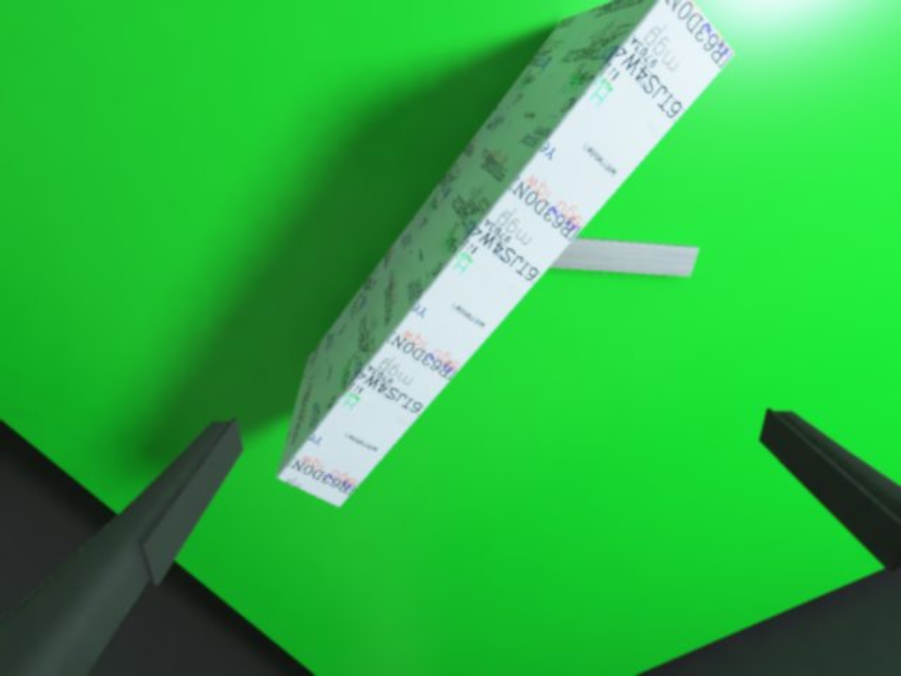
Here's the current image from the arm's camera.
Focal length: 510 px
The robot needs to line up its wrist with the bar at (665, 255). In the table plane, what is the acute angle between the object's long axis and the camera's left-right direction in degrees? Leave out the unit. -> 6
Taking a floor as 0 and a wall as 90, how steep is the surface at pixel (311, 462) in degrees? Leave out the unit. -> 0
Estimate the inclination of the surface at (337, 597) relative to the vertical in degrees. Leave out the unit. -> 90
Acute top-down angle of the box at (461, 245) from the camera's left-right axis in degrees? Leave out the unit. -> 51
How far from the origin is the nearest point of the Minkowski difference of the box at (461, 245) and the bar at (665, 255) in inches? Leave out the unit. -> 1.0
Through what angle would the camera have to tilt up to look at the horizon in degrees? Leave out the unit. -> 63
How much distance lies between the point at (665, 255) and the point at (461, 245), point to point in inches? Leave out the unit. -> 7.7
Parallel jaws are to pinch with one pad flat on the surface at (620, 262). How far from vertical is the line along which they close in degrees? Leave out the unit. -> 0
